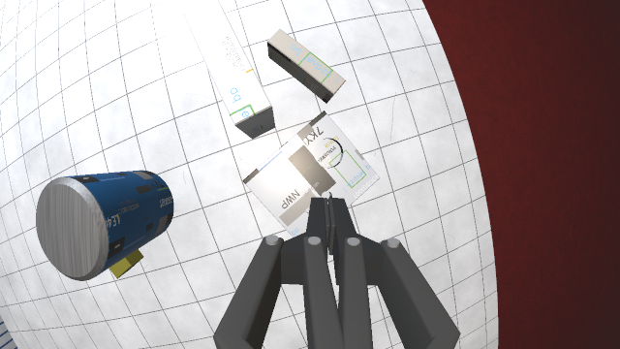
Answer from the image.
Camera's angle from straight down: 6°
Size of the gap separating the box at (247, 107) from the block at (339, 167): 0.7 inches
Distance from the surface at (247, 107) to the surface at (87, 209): 4.3 inches
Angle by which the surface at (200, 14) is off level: 0°
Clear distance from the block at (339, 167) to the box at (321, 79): 0.5 inches
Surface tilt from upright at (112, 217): 0°
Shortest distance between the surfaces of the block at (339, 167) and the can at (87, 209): 2.9 inches
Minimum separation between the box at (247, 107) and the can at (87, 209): 3.6 inches
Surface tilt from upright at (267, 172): 90°
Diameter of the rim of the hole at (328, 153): 1.0 inches
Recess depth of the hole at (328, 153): 0.3 inches
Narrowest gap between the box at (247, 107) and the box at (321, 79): 0.9 inches
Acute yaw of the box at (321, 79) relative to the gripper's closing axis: 37°
